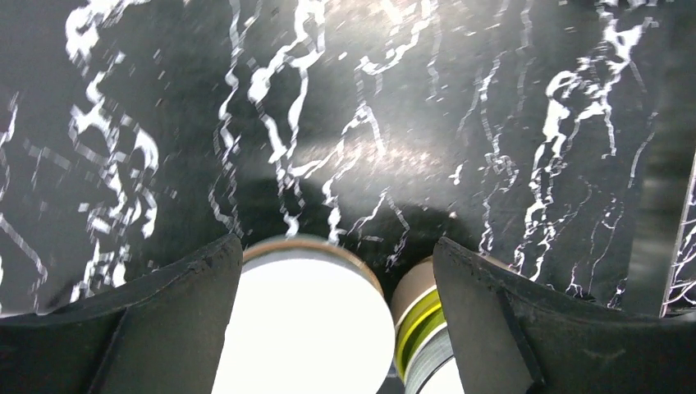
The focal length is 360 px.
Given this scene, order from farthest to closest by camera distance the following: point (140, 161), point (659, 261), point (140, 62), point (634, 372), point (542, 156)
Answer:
point (659, 261) → point (542, 156) → point (140, 161) → point (140, 62) → point (634, 372)

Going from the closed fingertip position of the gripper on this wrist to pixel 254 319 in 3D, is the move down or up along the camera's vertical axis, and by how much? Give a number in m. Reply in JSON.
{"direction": "down", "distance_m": 0.049}

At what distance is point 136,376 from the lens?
0.07m

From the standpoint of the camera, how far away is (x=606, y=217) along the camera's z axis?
0.31 m

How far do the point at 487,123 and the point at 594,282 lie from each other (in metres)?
0.21

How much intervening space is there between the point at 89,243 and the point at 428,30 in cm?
28.5

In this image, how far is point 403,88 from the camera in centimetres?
24.6

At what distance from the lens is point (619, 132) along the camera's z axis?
28.1cm

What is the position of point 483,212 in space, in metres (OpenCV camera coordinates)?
(0.118, 0.010, 0.294)

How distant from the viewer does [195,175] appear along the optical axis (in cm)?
25.1

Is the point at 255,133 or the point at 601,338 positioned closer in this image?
the point at 601,338

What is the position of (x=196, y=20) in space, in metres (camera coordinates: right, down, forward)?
(-0.088, -0.109, 0.214)

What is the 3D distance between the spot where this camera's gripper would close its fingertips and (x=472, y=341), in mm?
65

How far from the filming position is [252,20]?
0.22 meters

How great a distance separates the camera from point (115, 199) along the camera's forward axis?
0.823 feet

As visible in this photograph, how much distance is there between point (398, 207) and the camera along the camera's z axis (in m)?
0.28

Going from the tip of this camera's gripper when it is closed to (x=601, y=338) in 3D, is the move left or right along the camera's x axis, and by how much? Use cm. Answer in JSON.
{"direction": "right", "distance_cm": 4.2}

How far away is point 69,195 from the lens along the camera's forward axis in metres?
0.24

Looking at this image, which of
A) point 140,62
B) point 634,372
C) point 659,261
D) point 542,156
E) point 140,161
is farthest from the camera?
point 659,261

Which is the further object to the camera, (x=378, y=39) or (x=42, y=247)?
(x=42, y=247)

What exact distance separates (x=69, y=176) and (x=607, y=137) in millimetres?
404

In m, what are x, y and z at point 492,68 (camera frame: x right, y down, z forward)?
(0.106, -0.093, 0.248)

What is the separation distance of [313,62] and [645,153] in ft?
0.93

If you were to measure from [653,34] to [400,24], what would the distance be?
0.19 metres

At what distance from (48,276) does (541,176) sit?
39.4 centimetres

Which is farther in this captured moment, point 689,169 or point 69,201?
point 689,169

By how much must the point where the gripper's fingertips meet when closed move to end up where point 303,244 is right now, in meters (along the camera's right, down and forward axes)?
(-0.021, 0.009, 0.068)
